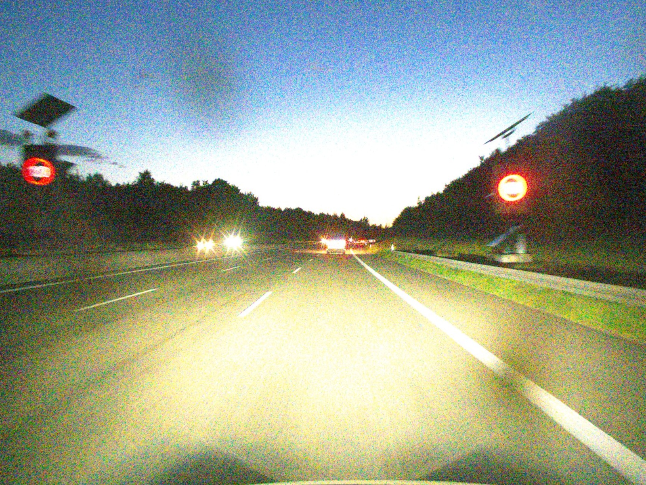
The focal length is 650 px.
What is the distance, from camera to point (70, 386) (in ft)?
22.5

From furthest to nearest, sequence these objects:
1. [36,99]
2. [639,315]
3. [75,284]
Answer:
[36,99] → [75,284] → [639,315]

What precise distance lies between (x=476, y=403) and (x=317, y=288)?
14.8 metres

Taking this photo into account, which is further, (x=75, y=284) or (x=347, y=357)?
(x=75, y=284)

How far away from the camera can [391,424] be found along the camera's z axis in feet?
18.2

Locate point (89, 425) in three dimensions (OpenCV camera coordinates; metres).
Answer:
(-1.91, 1.43, 5.42)

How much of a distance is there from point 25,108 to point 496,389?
23352 mm

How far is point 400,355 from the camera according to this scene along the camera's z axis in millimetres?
8826

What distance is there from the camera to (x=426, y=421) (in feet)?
18.4

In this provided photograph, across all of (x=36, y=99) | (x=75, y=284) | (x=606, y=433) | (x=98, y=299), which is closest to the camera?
(x=606, y=433)

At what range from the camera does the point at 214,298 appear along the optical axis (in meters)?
17.1

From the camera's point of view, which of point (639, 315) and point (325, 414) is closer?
point (325, 414)

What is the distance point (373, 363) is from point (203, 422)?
10.3 ft

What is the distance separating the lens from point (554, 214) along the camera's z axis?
3210cm

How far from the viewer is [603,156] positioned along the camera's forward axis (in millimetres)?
42595

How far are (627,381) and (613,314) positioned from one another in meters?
5.64

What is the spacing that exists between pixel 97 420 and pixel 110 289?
48.5 feet

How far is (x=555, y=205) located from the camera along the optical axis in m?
37.2

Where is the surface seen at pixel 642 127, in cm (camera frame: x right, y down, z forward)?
(1808, -619, 3633)

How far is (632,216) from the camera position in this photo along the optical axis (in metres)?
23.5

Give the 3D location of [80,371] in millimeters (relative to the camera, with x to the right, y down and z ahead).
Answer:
(-2823, 1433, 7694)

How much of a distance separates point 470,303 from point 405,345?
7.25 metres

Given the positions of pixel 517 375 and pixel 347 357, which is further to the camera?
pixel 347 357
